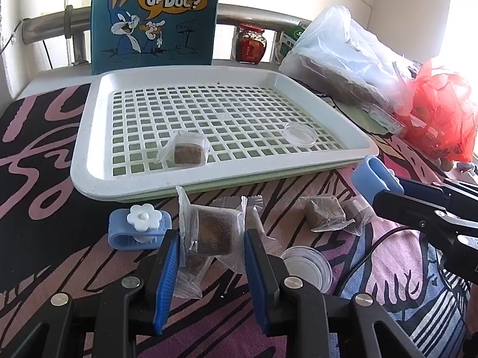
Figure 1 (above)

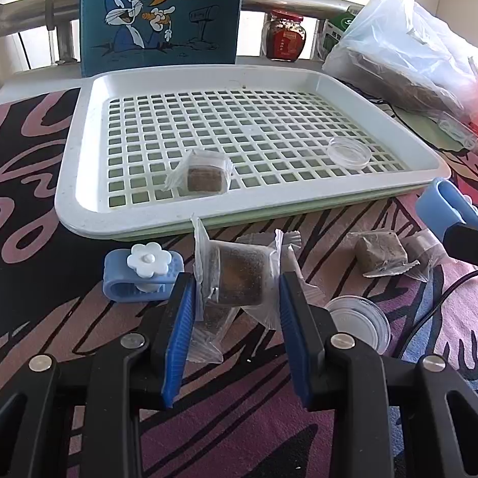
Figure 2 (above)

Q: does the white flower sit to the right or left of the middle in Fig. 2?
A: Left.
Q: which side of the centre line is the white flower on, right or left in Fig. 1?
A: Left.
